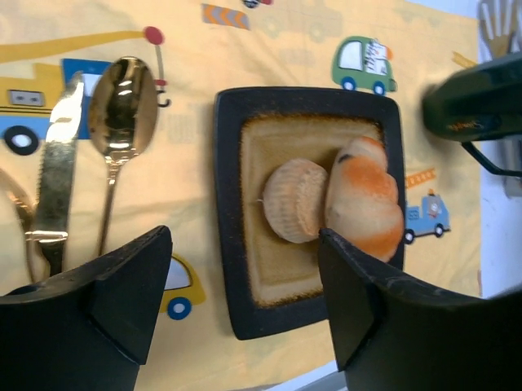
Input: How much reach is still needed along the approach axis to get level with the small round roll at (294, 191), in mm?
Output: 71mm.
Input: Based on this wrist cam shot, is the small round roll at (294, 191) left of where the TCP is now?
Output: No.
